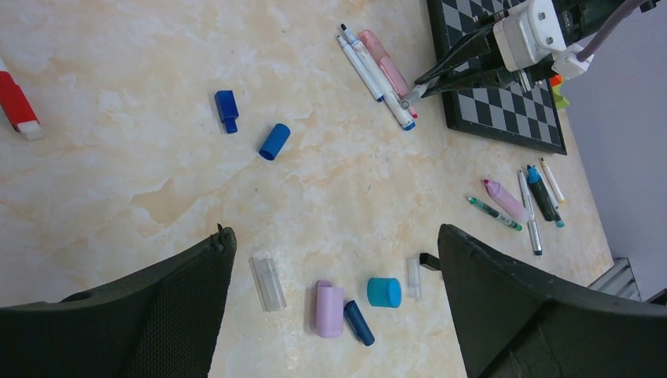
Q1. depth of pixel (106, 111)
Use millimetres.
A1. 232 mm

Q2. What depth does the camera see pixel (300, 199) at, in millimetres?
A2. 303 mm

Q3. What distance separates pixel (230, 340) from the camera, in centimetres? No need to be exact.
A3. 24 cm

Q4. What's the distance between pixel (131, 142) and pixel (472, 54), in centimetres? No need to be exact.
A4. 32 cm

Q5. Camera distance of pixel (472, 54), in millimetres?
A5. 347 mm

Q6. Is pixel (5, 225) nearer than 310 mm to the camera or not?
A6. yes

